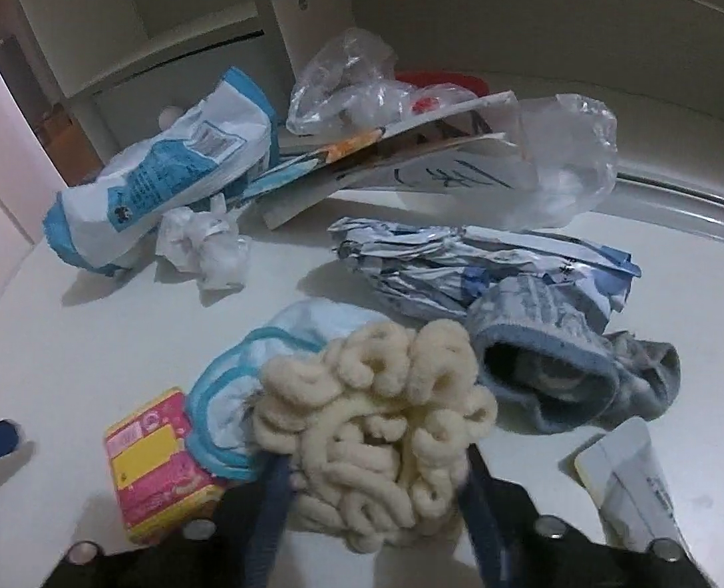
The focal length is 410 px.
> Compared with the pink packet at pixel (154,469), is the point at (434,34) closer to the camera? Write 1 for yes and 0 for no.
0
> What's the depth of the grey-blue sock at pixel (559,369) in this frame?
~4.2 inches
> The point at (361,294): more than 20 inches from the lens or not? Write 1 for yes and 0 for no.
0
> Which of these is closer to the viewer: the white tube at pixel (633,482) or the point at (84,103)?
the white tube at pixel (633,482)
